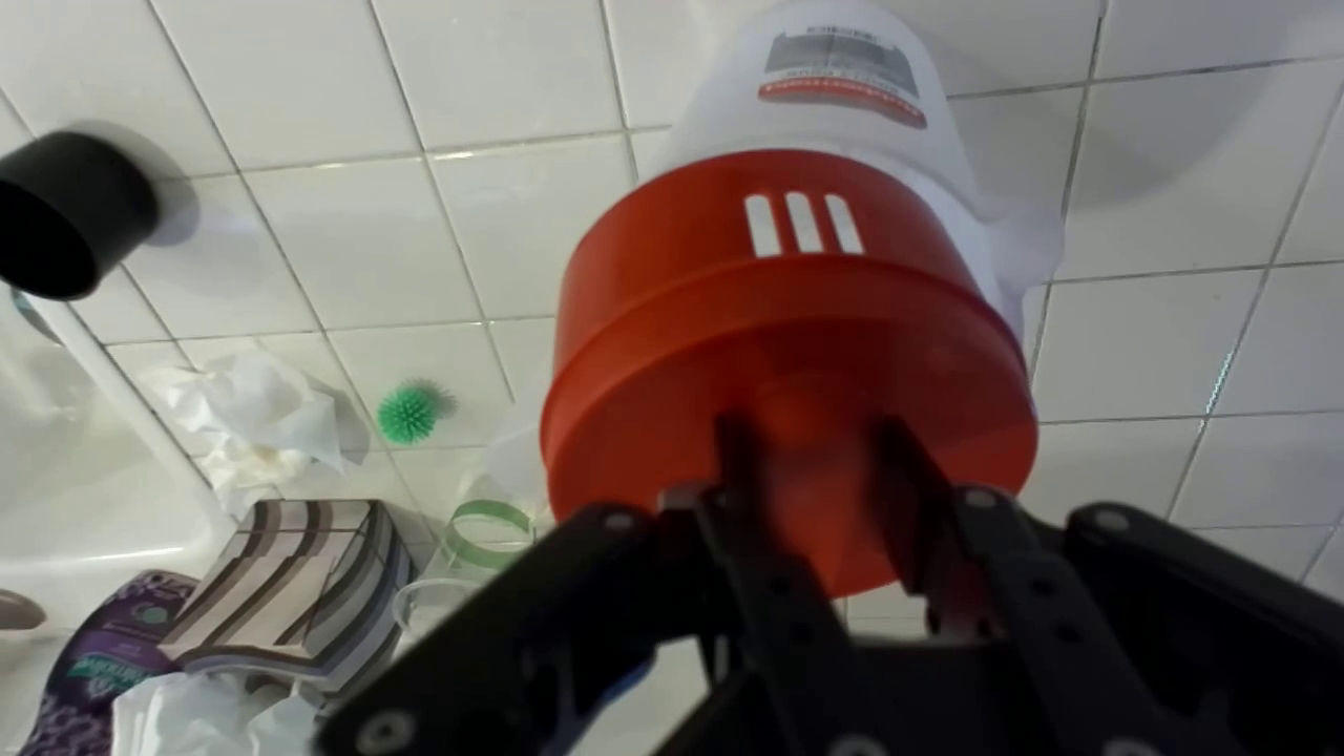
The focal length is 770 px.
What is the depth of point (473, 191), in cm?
43.1
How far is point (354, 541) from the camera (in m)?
0.58
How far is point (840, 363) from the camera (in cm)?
15.0
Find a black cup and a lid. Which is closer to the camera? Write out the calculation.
Black cup: pixel (72, 215), depth ≈ 39.5 cm
Lid: pixel (650, 303), depth ≈ 15.2 cm
Compare the depths: 15.2 < 39.5
Closer to the camera: lid
